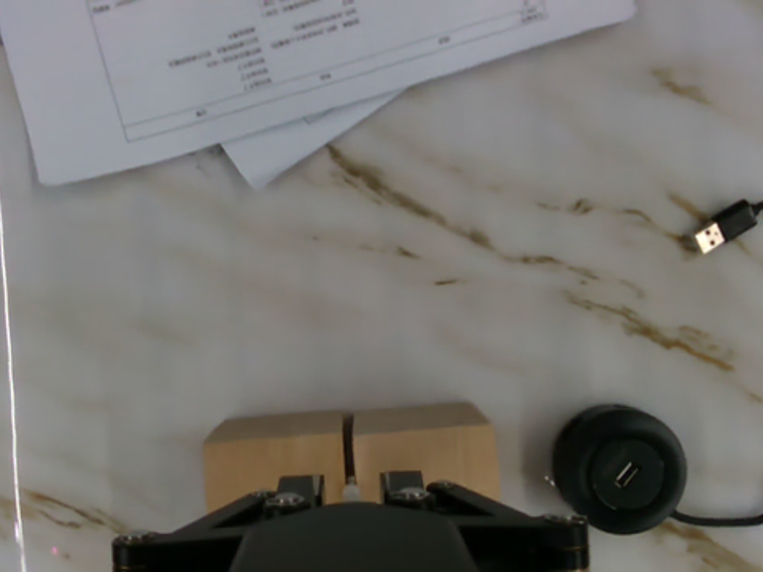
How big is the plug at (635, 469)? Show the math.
Actual size ≈ 6.0 cm
Edges: (553, 469), (685, 469)
Size in pixels = 685 - 553 = 132 px
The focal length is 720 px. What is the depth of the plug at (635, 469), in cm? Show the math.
Distance from the camera = focal length × actual size / size in pixels = 720 × 6.0 / 132 = 32.7 cm
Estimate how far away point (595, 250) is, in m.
0.361
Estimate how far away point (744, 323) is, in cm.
36.1
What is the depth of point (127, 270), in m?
0.360
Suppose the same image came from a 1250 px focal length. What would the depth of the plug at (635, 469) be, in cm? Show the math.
Distance from the camera = focal length × actual size / size in pixels = 1250 × 6.0 / 132 = 56.8 cm
